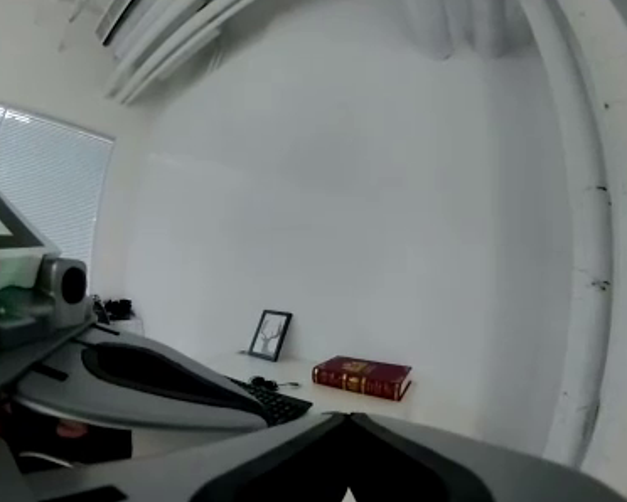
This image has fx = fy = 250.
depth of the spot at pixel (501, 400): 532mm
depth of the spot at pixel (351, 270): 887mm
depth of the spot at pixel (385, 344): 771mm
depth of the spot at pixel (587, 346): 232mm
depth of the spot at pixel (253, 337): 1029mm
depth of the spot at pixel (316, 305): 944mm
